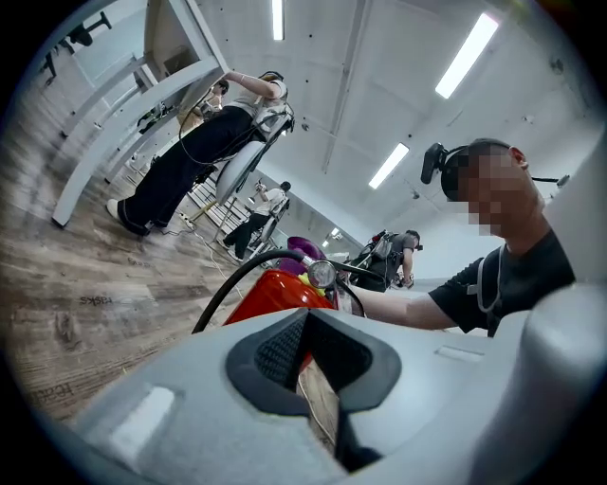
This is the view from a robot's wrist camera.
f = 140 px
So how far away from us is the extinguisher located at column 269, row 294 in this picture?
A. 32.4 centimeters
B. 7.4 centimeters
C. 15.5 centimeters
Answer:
C.
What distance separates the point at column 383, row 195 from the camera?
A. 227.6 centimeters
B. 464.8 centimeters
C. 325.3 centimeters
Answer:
C.
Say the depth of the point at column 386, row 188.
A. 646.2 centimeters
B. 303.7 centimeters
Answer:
B.
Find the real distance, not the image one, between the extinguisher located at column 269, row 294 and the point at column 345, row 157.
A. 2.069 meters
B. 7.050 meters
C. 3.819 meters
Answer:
C.
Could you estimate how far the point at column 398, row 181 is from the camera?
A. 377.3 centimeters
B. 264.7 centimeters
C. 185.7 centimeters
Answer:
B.
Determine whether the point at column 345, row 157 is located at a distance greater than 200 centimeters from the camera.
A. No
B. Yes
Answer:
B.
